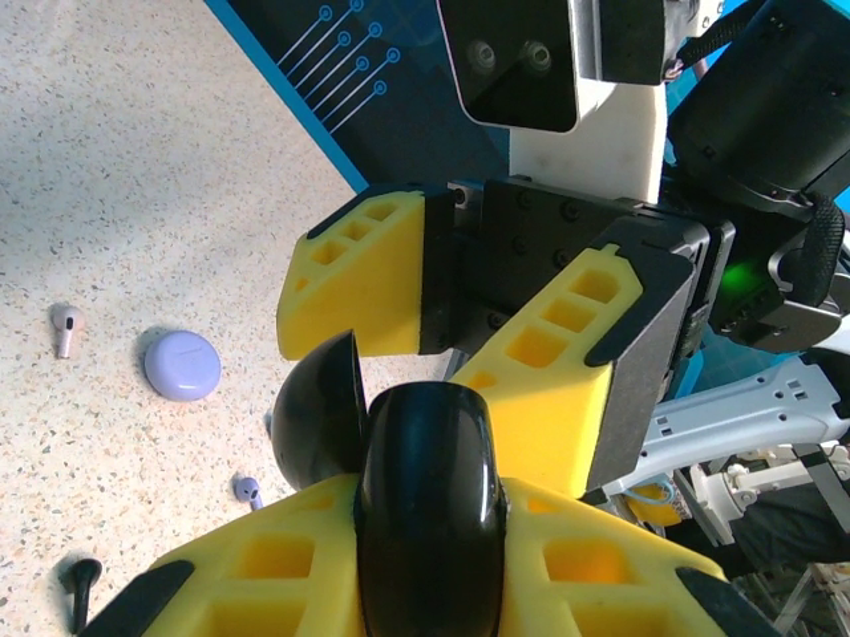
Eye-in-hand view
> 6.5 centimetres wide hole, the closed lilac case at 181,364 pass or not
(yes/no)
Yes
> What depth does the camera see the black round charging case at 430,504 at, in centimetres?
6.7 centimetres
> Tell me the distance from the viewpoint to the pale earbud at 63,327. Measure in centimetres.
29.8 centimetres
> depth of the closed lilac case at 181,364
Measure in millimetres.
335 millimetres
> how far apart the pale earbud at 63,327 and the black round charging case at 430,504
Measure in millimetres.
314 millimetres
